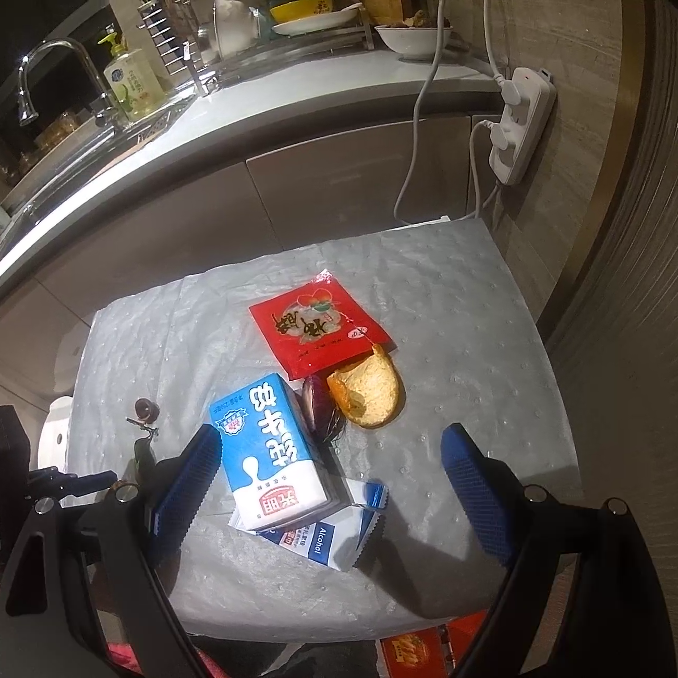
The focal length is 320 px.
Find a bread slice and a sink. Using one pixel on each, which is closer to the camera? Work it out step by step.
Bread slice: at (371, 391), depth ~ 25.2 cm
Sink: at (107, 149), depth ~ 60.8 cm
Compare the depths: 25.2 < 60.8
Closer: bread slice
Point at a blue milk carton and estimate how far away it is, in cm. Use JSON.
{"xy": [274, 449], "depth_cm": 21.2}
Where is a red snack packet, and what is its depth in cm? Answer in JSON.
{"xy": [318, 326], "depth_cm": 28.8}
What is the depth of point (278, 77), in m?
0.392
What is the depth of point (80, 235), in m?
0.363
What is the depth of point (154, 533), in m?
0.061
